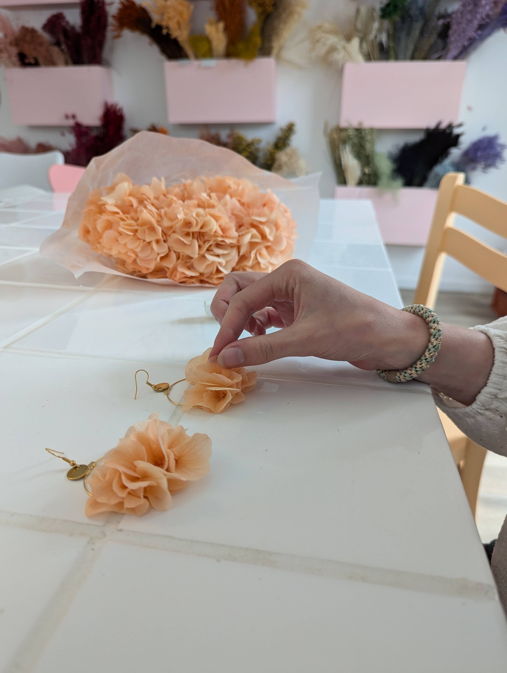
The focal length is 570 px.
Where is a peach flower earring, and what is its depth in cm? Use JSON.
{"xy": [143, 468], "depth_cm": 29.1}
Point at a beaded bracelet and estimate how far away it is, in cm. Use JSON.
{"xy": [427, 353], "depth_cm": 39.3}
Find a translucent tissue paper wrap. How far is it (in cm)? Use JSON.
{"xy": [174, 169], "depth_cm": 64.7}
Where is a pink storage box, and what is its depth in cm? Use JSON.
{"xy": [401, 94], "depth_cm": 166.1}
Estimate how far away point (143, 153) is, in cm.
63.8
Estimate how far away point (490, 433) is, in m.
0.409
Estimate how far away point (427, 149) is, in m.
1.665
